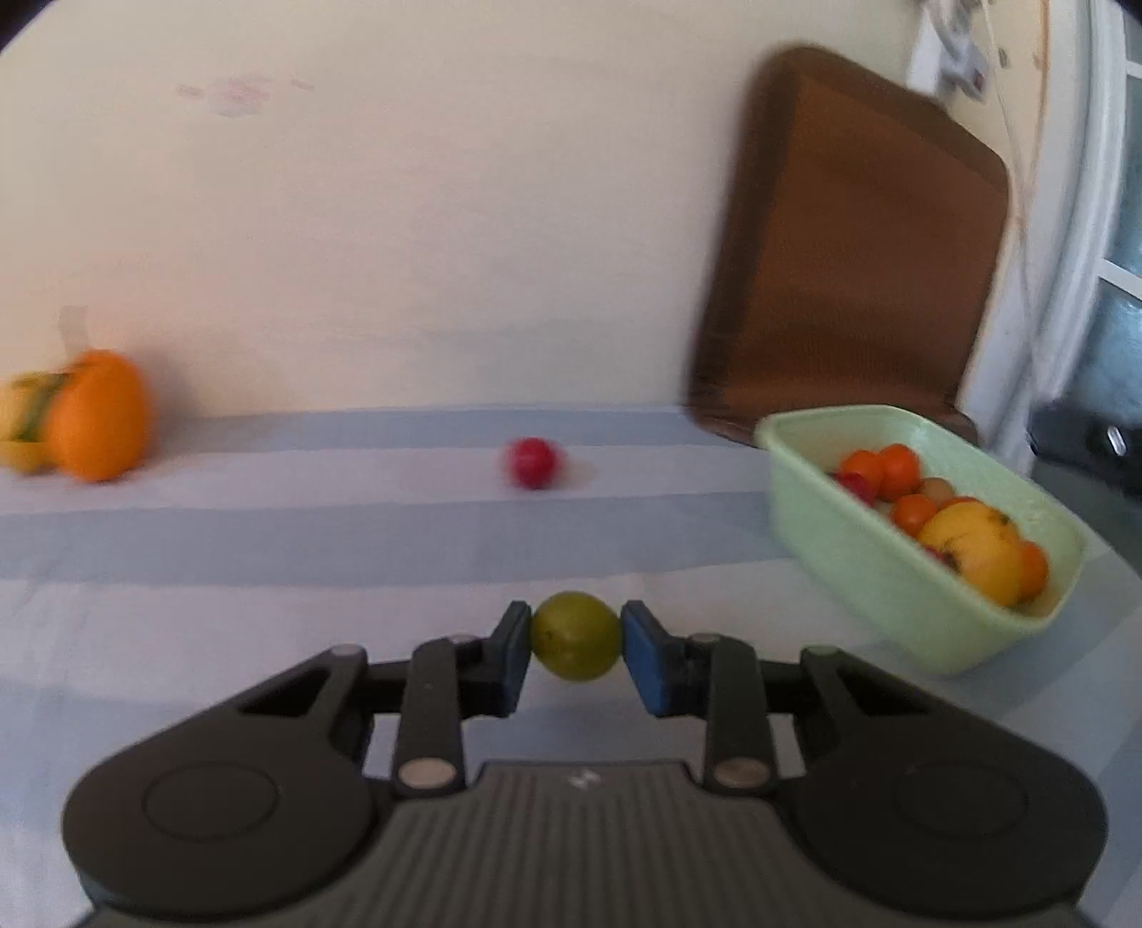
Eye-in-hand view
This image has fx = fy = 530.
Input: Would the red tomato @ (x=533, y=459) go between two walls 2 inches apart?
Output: Yes.
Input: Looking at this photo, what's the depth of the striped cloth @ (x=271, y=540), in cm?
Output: Around 21.3 centimeters.
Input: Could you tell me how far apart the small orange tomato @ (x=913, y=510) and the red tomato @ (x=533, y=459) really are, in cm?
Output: Around 20.1 centimeters.
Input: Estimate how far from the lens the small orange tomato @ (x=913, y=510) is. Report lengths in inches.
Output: Around 9.3 inches.
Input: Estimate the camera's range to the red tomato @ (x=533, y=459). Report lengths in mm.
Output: Around 270 millimeters.
